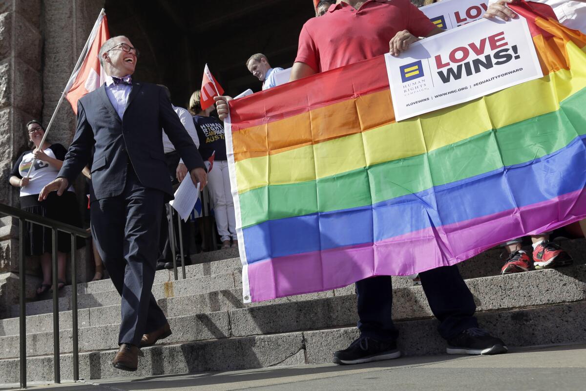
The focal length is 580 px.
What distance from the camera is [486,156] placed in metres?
2.85

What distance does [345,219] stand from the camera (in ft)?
10.1

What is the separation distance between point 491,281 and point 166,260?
3.40 meters

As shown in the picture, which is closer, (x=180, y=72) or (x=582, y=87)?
(x=582, y=87)

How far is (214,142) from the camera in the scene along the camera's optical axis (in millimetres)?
5996

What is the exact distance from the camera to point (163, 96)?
11.9ft

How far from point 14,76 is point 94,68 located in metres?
2.53

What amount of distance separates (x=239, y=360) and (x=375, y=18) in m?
2.03

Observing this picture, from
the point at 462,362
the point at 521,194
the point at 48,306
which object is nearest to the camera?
the point at 462,362

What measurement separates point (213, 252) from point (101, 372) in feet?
7.50

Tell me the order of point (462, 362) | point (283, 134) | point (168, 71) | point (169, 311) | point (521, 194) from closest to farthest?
point (462, 362), point (521, 194), point (283, 134), point (169, 311), point (168, 71)

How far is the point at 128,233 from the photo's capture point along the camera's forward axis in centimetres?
323

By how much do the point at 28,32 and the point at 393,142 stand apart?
20.4ft

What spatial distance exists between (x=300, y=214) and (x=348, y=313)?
2.04 ft

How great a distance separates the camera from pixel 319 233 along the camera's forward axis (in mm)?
3090

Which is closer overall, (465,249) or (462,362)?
(462,362)

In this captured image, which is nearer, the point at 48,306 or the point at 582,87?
the point at 582,87

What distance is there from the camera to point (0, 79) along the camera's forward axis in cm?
729

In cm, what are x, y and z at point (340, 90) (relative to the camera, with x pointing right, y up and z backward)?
(26, 58, -324)

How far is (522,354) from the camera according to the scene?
7.79 ft

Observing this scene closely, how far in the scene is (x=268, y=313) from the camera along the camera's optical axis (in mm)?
3412

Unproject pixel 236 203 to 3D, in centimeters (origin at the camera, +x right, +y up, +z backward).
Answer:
(-33, -4, -339)

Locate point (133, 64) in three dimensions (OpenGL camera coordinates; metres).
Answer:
(-1.02, 0.84, -3.74)
